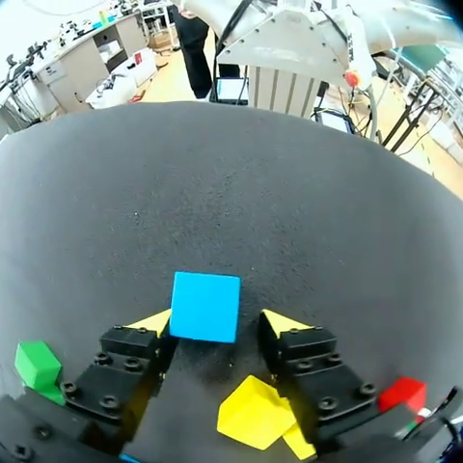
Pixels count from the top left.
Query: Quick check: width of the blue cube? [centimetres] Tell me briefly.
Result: I'd put it at 3.2 cm.
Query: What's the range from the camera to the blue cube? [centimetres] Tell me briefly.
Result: The depth is 8.8 cm.
